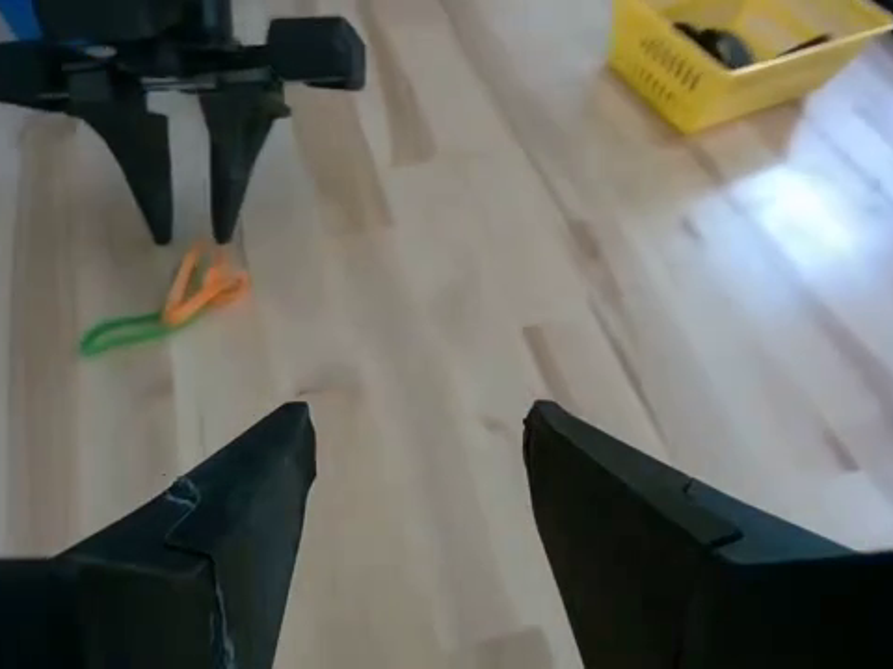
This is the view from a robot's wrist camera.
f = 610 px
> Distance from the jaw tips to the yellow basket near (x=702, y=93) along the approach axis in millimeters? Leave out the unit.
306
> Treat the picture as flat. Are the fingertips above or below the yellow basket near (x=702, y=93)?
below
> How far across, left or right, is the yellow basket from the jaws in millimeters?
right: 193
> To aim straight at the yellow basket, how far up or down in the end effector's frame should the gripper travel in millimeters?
up: 62
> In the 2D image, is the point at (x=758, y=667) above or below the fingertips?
below
